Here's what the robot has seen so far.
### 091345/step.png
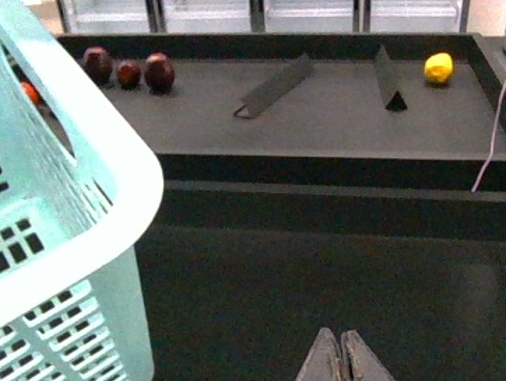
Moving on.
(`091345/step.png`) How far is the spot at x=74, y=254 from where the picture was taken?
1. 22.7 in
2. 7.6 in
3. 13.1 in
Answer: 2.
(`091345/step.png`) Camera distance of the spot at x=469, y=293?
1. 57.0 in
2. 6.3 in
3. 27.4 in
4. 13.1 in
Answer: 3.
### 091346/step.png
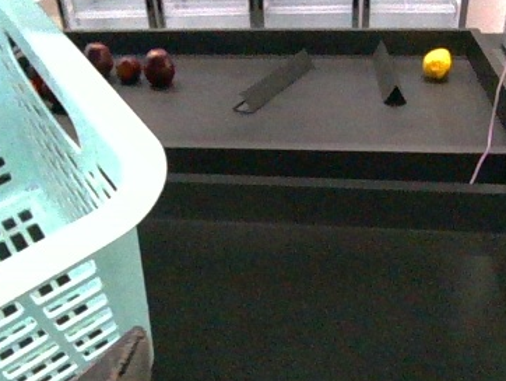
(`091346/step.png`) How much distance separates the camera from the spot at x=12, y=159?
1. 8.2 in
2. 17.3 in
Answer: 2.
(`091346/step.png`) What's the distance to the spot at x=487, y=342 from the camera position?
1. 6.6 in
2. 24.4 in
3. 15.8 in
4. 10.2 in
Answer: 2.
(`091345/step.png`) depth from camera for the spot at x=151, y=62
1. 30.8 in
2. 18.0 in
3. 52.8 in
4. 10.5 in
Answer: 3.
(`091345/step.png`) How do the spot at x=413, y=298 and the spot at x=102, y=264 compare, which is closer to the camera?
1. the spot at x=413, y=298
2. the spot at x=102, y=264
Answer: 2.
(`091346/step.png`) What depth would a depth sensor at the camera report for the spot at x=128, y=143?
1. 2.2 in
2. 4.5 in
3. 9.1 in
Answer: 3.
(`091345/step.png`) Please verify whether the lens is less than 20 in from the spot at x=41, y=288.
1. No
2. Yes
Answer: 2.
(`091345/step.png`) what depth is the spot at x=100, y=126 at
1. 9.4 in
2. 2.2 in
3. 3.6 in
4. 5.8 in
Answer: 1.
